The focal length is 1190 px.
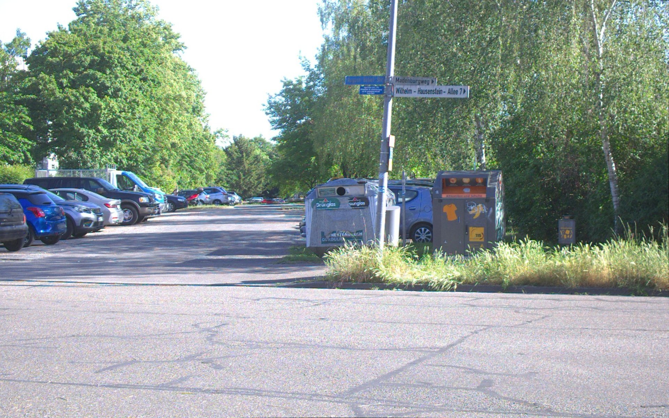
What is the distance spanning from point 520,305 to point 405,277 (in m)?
3.60

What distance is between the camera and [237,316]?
14.5 meters

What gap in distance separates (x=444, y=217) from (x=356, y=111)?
1417 inches

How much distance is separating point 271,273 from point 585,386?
515 inches

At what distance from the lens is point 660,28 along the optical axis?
1034 inches

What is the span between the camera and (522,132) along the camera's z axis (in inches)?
1106

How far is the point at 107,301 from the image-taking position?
16.9m

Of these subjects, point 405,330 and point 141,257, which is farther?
point 141,257

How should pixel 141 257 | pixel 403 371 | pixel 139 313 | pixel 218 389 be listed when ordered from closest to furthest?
1. pixel 218 389
2. pixel 403 371
3. pixel 139 313
4. pixel 141 257

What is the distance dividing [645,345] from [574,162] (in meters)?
13.1

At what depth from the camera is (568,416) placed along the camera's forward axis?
810 centimetres

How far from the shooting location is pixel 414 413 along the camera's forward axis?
817 centimetres

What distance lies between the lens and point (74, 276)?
73.9 feet

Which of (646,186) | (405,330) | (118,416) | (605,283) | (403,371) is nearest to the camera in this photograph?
(118,416)

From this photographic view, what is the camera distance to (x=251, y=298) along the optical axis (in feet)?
57.7

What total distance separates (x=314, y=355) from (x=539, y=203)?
681 inches

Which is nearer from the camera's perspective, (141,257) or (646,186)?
(646,186)

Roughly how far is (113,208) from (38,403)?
30654 mm

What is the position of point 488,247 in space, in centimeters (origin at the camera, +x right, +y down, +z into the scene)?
(298, 82, 2274)

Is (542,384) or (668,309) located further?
(668,309)

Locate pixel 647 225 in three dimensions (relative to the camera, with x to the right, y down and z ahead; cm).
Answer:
(621, 42, 2355)

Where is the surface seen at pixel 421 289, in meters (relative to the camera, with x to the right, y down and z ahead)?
(1.45, 1.38, 19.46)

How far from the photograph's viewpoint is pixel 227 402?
860 cm
